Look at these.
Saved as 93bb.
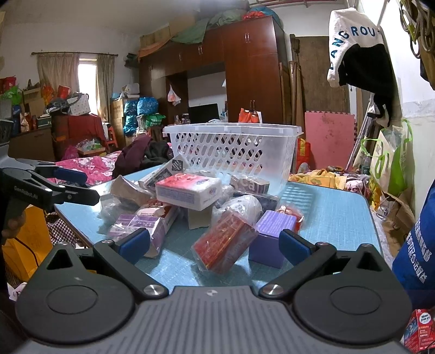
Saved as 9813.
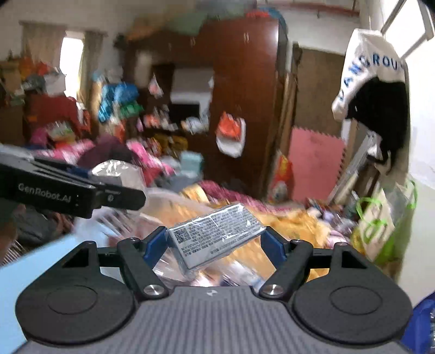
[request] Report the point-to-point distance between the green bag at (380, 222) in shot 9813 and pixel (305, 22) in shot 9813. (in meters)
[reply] 2.78 m.
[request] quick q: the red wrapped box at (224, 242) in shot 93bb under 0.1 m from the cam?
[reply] Nope.
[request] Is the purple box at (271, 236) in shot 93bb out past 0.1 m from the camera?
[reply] Yep.
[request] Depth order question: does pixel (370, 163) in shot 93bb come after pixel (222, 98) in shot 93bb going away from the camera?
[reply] Nope.
